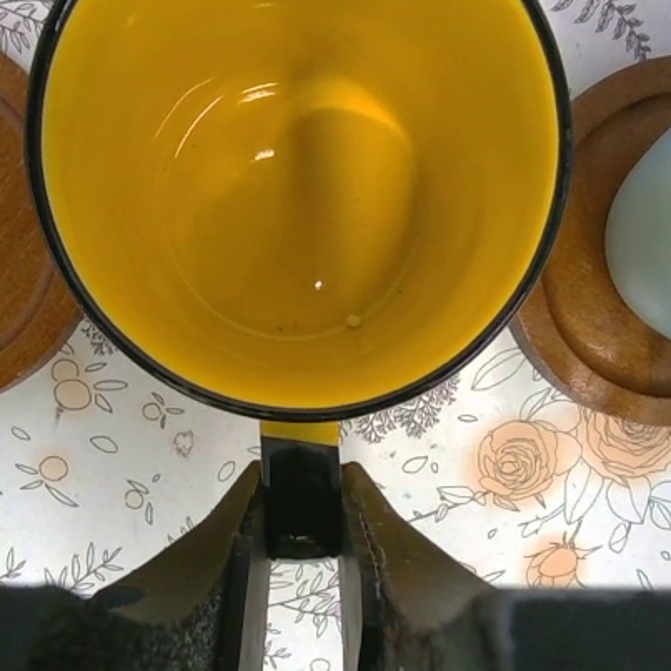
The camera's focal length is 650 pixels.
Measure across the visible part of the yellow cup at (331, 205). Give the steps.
Real size: about 8.4 cm
Endpoints: (37, 205), (560, 205)
Size in the image = 560 - 37 = 523 px
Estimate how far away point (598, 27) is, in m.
0.194
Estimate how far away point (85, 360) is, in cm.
19.8
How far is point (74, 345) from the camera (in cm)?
19.7
